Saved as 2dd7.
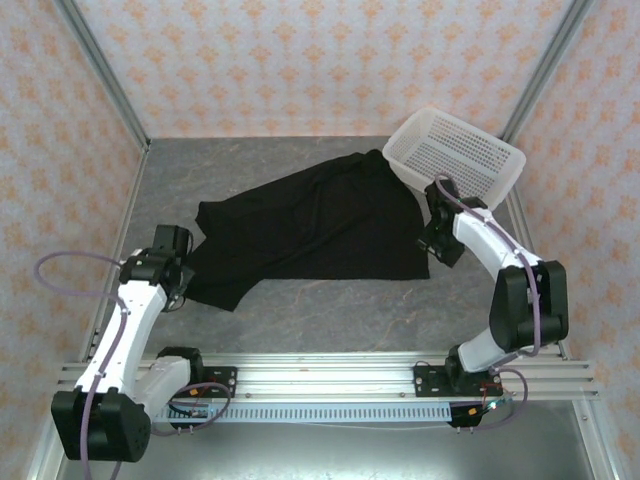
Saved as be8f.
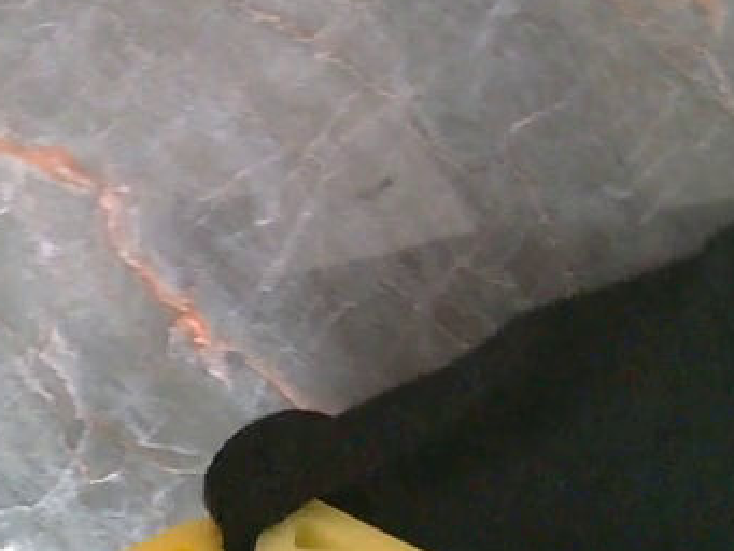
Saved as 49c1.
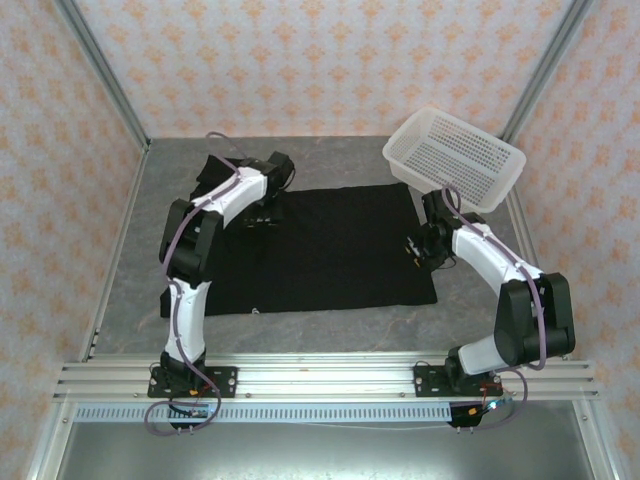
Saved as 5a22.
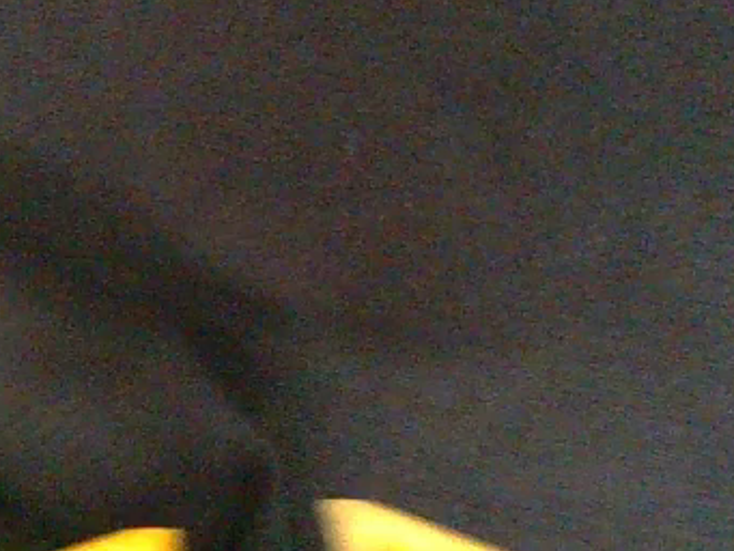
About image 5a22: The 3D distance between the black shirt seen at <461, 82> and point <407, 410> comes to 4.6 centimetres.
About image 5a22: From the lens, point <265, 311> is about 11.5 centimetres away.
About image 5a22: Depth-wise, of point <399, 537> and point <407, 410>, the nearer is point <399, 537>.
